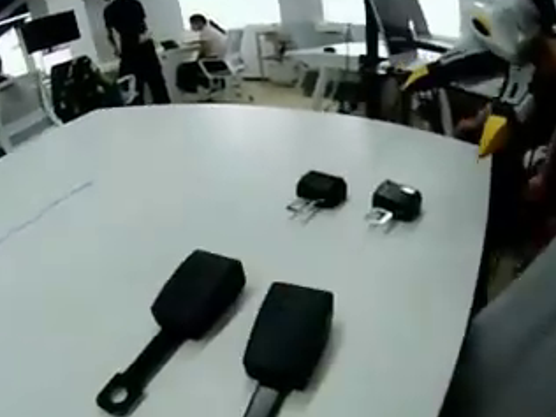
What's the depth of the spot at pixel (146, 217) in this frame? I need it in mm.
437
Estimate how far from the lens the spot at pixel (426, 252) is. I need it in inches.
13.8
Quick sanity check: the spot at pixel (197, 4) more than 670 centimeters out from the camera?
Nope
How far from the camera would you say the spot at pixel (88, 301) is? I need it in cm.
31.1
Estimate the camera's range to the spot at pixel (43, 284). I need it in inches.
13.4
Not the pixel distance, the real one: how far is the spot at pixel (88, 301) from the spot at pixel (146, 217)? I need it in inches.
5.8
